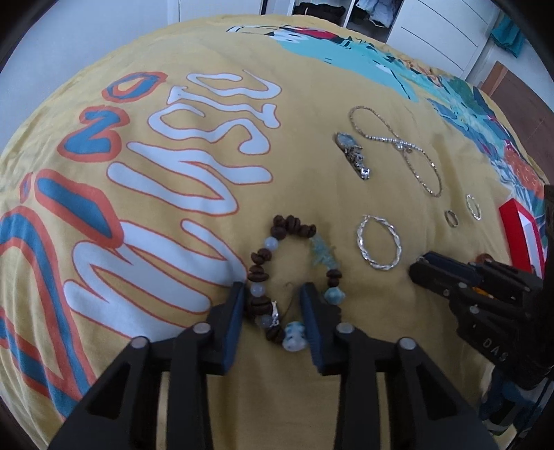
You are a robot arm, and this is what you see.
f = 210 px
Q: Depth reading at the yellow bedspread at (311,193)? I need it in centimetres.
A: 13.8 cm
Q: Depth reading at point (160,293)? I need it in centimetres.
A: 8.9 cm
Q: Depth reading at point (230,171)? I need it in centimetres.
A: 13.2 cm
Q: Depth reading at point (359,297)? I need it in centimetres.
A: 11.2 cm
